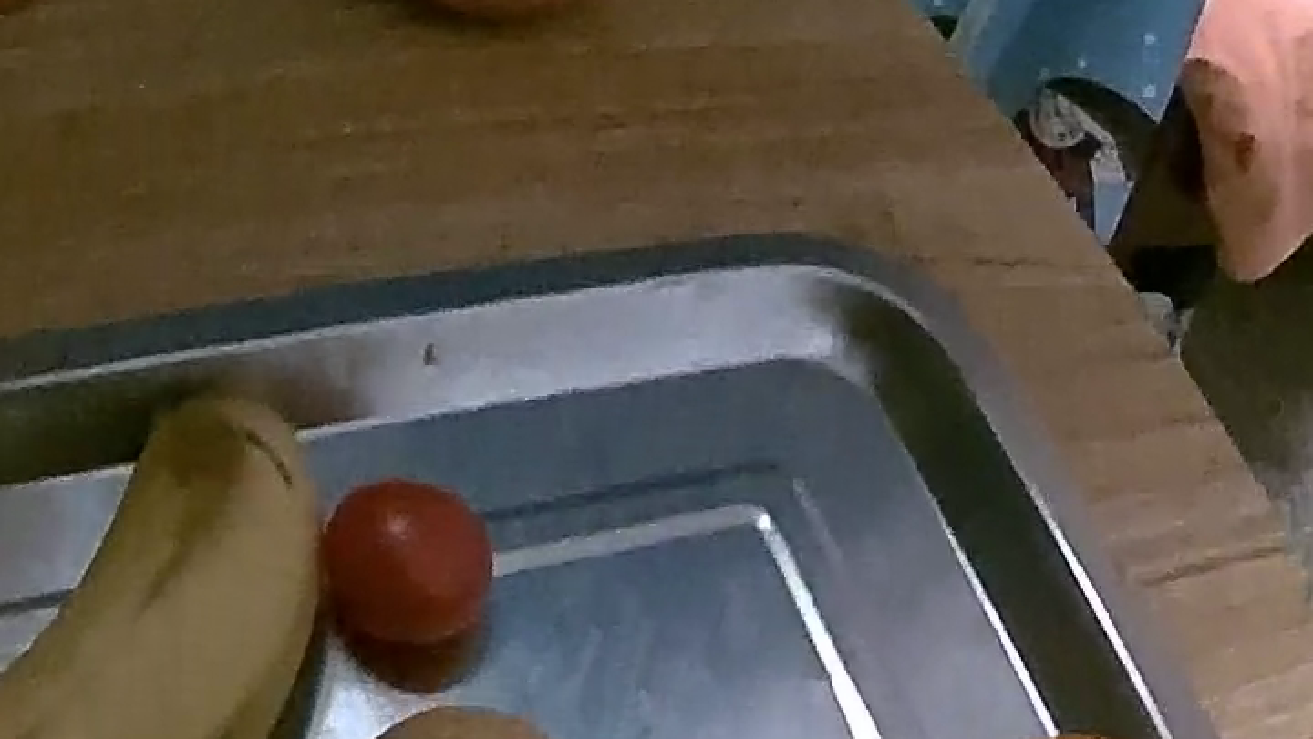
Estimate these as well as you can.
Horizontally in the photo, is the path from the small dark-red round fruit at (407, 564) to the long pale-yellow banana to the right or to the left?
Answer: left
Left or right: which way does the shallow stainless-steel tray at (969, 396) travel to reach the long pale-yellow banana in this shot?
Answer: left
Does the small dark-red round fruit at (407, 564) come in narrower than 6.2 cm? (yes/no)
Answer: yes
